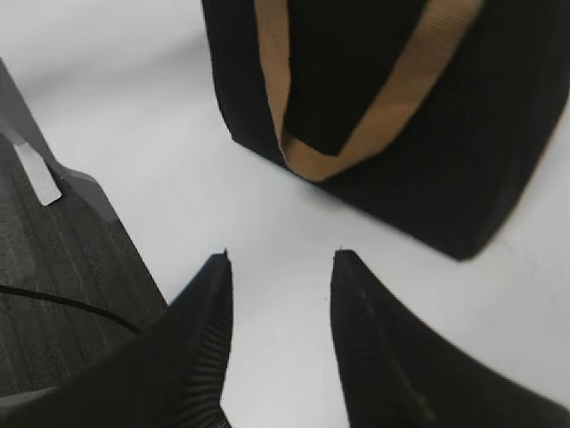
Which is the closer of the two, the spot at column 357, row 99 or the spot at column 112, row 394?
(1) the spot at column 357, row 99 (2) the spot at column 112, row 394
2
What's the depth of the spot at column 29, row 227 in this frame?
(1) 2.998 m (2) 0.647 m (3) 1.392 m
3
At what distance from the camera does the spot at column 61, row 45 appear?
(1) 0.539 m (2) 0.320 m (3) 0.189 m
1
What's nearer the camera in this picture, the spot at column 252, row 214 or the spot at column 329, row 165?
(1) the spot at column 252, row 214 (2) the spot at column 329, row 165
2
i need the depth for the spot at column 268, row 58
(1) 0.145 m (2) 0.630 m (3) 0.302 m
3
